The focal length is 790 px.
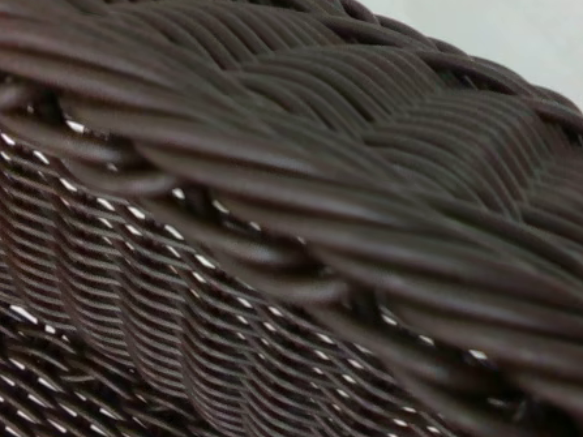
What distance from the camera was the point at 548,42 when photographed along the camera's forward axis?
0.334 m

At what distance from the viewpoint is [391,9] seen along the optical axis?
38.4cm

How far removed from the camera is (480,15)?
35.4 centimetres

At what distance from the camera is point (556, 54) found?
332mm

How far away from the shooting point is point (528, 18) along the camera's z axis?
0.339 metres
